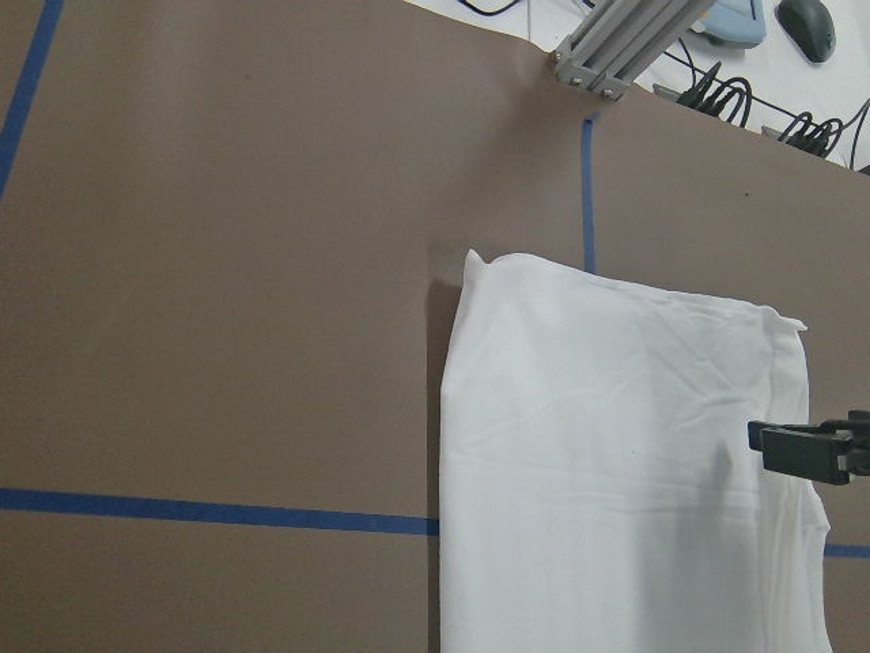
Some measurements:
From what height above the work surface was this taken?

The camera is 14.7 inches above the work surface.

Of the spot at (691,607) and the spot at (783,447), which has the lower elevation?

The one that's lower is the spot at (691,607).

